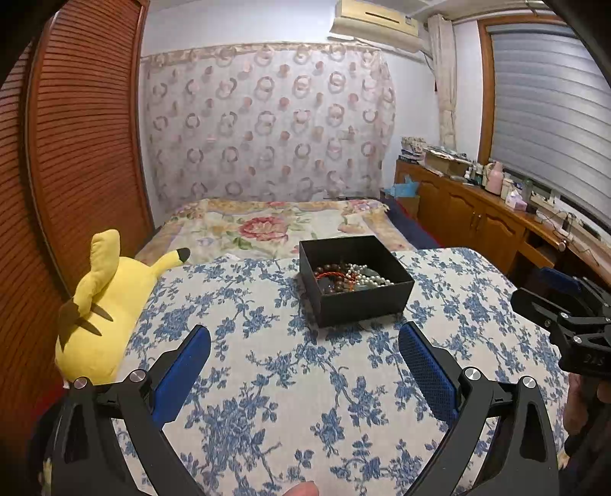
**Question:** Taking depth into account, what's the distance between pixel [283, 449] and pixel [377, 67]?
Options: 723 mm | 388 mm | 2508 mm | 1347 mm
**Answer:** 2508 mm

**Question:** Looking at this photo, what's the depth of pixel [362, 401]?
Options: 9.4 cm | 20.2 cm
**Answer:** 20.2 cm

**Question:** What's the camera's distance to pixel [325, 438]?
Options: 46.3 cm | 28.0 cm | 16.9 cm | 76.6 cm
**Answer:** 16.9 cm

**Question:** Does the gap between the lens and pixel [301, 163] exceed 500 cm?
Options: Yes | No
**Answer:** No

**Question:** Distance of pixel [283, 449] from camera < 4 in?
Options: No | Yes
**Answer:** No

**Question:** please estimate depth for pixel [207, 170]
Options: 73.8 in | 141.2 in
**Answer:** 73.8 in

